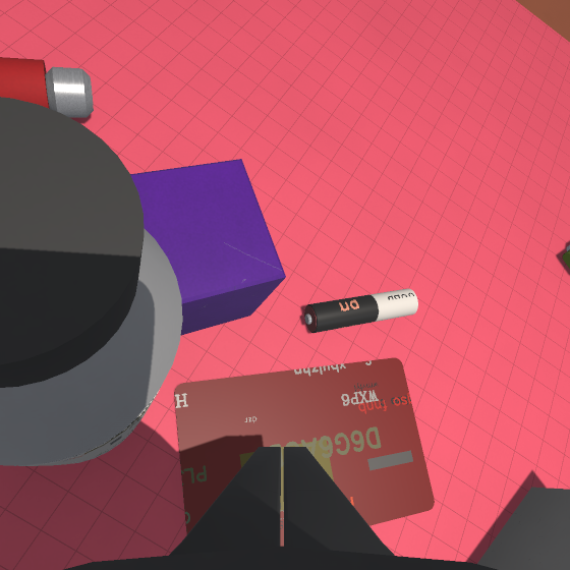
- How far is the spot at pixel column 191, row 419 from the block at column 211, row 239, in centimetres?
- Approx. 6.0 cm
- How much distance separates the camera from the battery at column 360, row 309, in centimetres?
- Approx. 17.4 cm
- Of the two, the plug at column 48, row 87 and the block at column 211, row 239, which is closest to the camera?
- The block
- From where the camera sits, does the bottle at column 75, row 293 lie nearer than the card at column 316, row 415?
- Yep
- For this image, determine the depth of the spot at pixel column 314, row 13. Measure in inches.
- Approx. 9.2 in
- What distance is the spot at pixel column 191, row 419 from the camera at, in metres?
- Approx. 0.152 m
